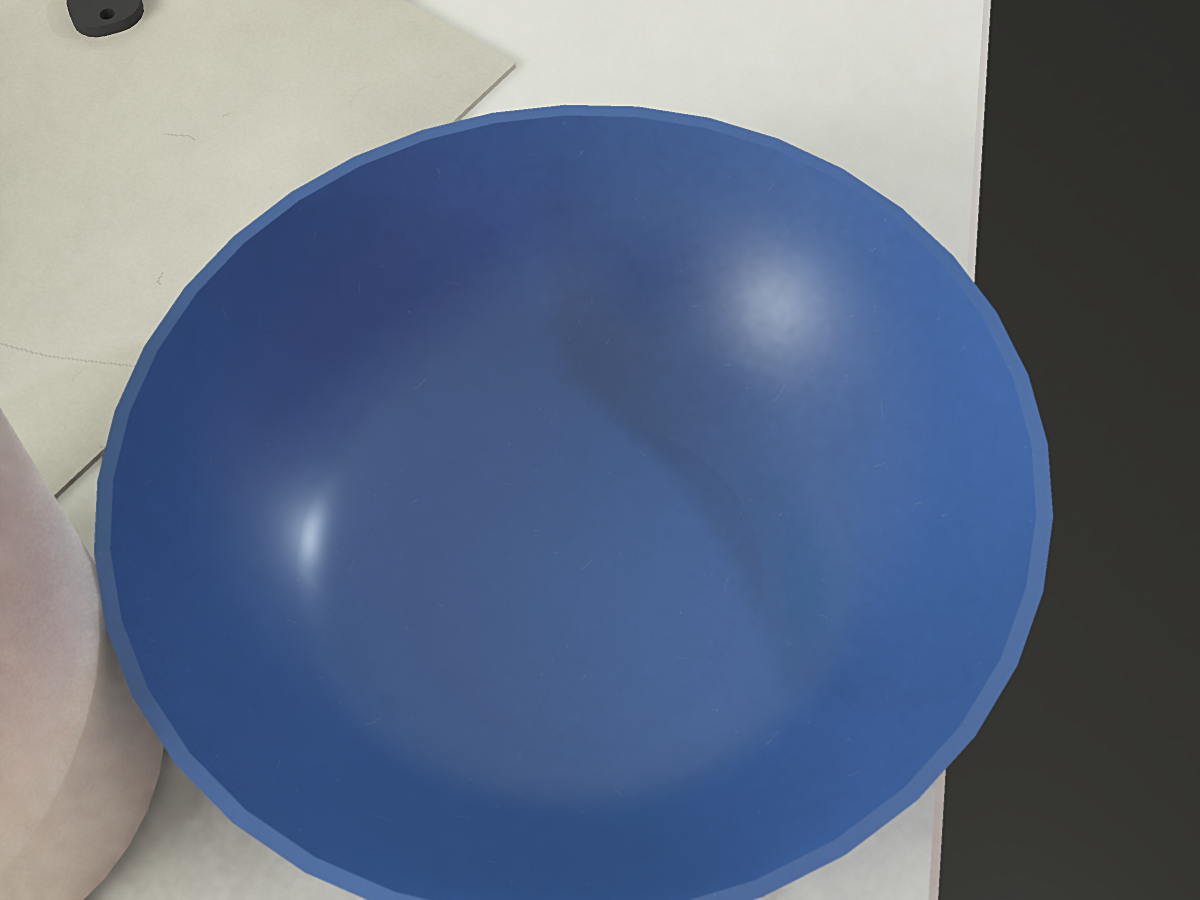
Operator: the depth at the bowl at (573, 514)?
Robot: approx. 378 mm
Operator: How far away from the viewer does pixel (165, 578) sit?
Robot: approx. 338 mm
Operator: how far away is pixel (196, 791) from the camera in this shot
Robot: approx. 353 mm
